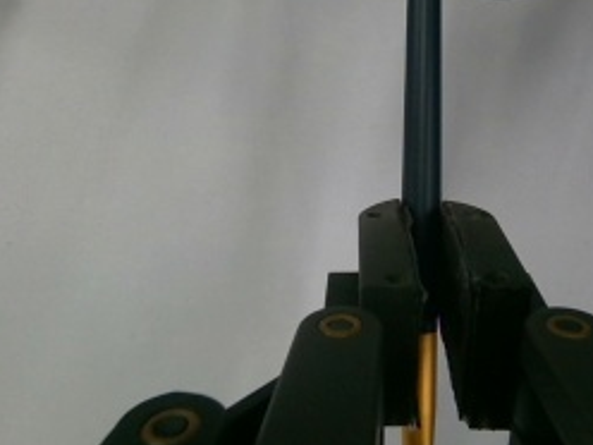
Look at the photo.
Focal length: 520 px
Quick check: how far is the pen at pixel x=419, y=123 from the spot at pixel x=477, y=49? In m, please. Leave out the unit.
0.092
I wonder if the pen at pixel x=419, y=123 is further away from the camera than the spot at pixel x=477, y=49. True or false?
False.
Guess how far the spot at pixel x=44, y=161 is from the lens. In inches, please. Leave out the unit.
6.8
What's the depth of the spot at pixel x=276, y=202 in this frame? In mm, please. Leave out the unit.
166
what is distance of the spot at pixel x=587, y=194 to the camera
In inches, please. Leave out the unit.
6.2
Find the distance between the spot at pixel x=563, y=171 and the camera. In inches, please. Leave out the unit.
6.2
